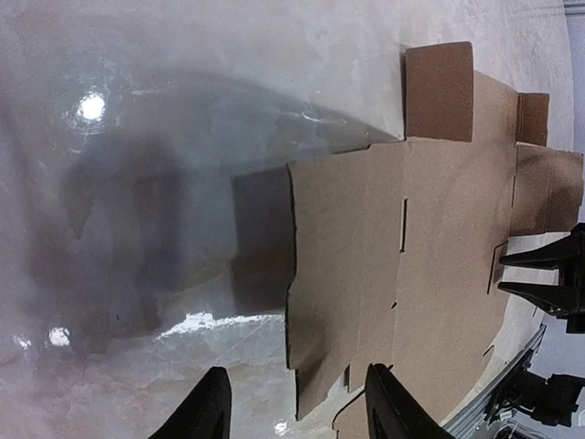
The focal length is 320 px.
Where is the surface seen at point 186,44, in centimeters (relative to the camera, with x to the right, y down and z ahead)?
(-3.6, -5.9, 9.3)

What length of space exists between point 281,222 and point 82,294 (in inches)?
3.09

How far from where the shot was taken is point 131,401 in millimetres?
104

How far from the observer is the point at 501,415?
17.90 inches

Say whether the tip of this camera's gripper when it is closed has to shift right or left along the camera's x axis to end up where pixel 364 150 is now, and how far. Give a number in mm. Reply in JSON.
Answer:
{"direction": "right", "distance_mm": 30}

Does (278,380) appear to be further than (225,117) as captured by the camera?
Yes

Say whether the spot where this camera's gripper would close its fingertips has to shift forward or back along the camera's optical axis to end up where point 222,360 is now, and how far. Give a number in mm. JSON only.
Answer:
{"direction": "forward", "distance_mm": 29}

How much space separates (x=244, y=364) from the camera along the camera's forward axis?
130 mm

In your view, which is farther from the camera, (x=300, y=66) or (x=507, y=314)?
(x=507, y=314)

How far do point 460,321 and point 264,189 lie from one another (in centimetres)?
21.5

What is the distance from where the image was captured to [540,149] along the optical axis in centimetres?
24.1

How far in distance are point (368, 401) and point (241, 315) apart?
0.06 m

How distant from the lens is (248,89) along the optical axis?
109 mm

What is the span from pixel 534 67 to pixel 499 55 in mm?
120

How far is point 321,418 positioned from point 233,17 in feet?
0.67

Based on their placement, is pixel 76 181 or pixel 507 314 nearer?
pixel 76 181

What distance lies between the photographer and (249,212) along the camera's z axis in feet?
0.39

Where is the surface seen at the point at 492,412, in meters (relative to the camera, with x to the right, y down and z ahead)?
(0.335, 0.325, 0.404)

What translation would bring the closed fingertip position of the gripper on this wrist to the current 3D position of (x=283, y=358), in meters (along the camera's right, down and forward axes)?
(-0.006, 0.014, 0.047)

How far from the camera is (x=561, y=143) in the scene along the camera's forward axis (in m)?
0.38

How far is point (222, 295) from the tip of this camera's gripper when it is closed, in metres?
0.04

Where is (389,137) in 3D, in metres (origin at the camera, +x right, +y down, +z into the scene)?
(0.047, -0.041, 0.151)

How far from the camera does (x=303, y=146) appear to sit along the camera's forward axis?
12.6cm

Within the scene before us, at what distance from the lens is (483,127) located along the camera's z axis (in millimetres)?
205

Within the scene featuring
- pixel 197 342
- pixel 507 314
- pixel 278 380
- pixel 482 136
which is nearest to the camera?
pixel 197 342

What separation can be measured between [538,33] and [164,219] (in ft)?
1.53

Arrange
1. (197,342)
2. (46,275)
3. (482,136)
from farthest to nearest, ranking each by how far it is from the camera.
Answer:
(482,136)
(197,342)
(46,275)
